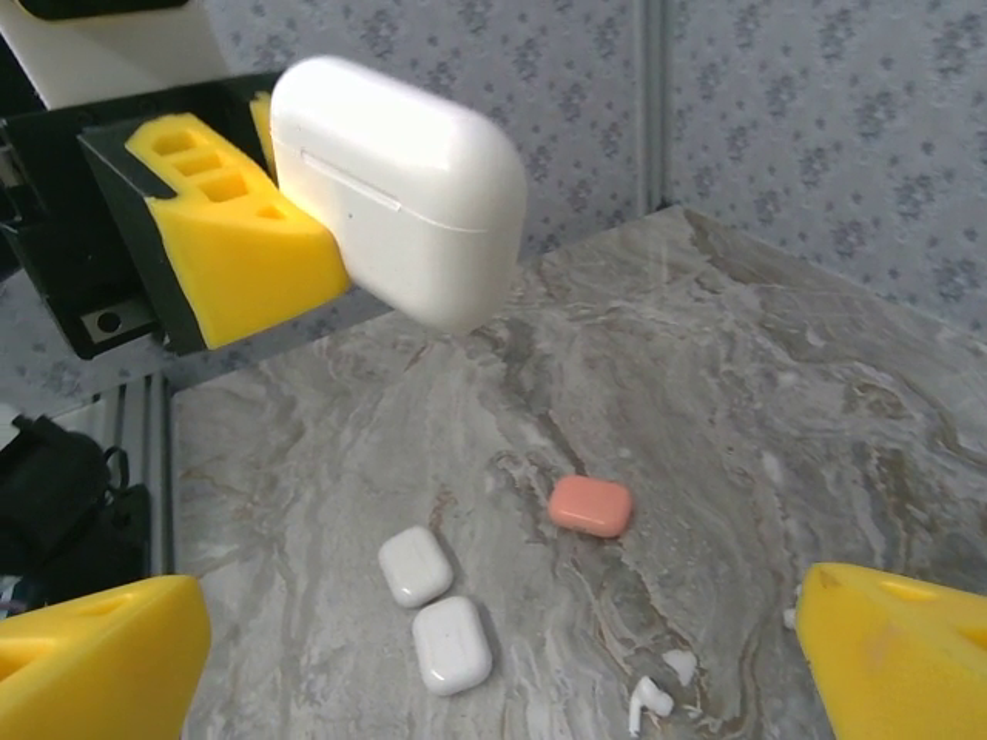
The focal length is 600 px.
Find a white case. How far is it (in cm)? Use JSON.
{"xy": [406, 173], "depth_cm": 10.2}
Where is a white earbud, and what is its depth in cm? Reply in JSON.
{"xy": [650, 697], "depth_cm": 34.0}
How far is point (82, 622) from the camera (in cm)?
7.5
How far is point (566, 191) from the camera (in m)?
0.856
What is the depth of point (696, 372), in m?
0.571
